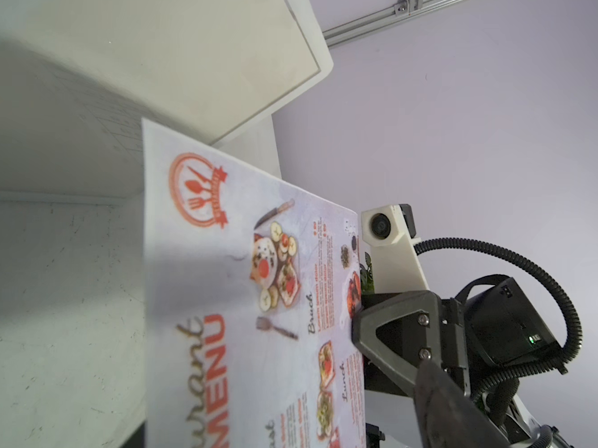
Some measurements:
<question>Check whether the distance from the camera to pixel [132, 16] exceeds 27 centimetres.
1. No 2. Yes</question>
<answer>1</answer>
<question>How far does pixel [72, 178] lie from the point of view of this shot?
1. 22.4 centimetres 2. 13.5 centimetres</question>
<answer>1</answer>
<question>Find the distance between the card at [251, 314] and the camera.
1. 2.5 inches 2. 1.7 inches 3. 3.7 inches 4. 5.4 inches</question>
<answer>3</answer>
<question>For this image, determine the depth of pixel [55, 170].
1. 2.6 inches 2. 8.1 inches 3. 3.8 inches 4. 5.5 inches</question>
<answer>2</answer>
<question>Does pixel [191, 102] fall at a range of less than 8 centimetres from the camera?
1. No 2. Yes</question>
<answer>1</answer>
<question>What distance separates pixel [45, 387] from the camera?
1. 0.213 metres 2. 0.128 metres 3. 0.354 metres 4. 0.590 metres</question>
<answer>1</answer>
